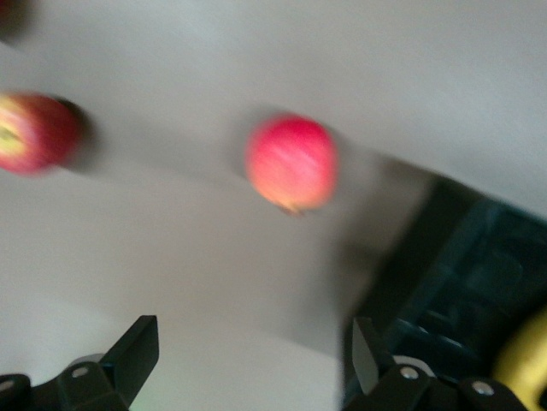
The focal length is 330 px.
right or left: where does the apple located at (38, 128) have to go to get to the banana? Answer: right
Which vertical direction in the image is the banana from the apple? Answer up or down. Answer: down
